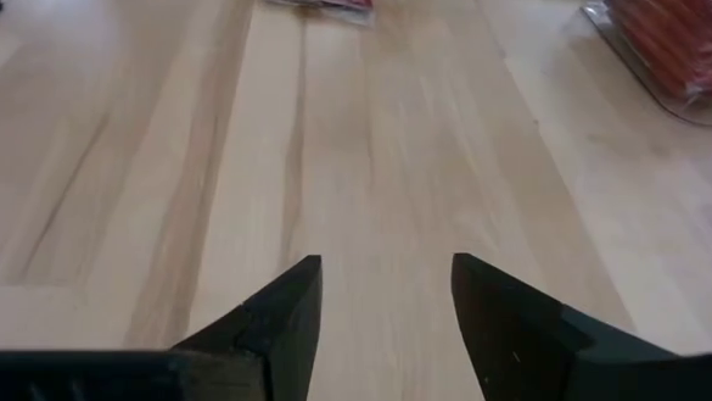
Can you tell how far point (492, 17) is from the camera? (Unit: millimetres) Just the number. 422
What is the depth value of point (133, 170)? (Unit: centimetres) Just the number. 21.2
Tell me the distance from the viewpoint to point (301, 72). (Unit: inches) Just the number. 11.6
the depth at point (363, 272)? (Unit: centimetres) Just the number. 20.4
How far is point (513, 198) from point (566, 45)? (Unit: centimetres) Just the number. 25.5
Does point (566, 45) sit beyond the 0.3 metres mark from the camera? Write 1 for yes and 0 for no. 1
